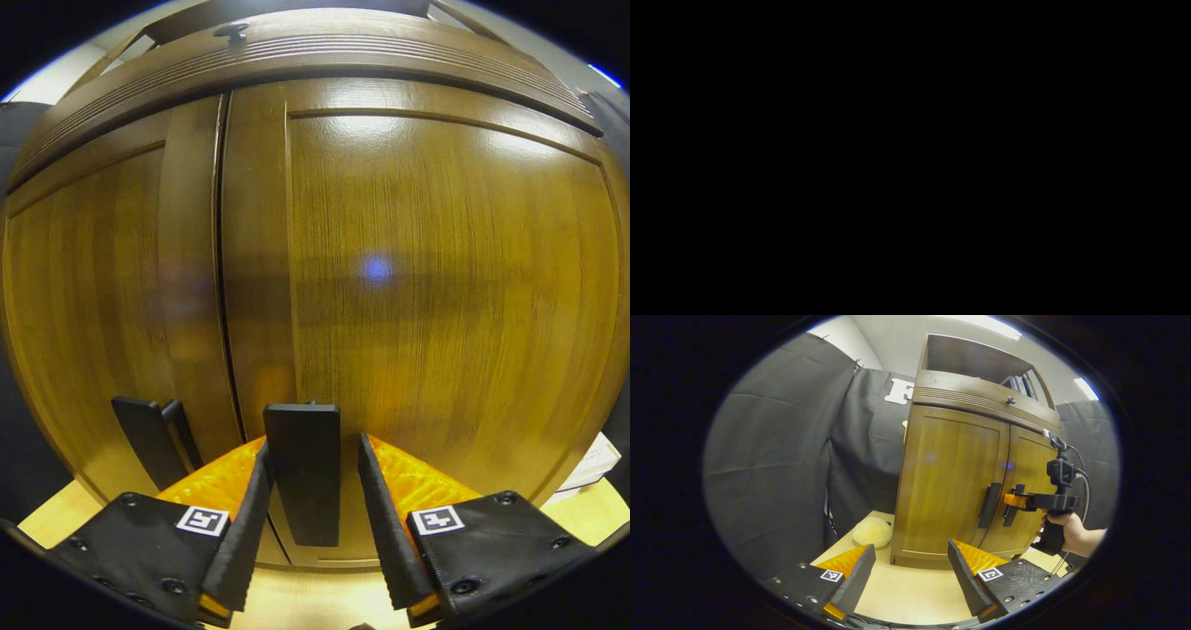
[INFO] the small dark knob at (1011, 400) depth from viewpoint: 210 millimeters
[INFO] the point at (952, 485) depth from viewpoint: 259 millimeters
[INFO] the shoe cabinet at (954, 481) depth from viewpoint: 258 millimeters
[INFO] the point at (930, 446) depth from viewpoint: 250 millimeters
